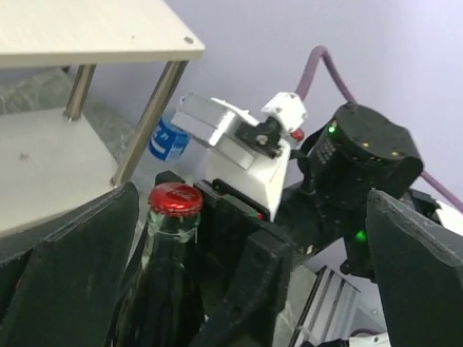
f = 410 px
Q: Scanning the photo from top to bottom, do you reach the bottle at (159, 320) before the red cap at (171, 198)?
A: no
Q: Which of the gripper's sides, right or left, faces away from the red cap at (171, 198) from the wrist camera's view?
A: right
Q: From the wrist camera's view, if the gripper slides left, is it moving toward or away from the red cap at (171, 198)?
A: toward
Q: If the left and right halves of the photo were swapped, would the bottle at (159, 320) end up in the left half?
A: no
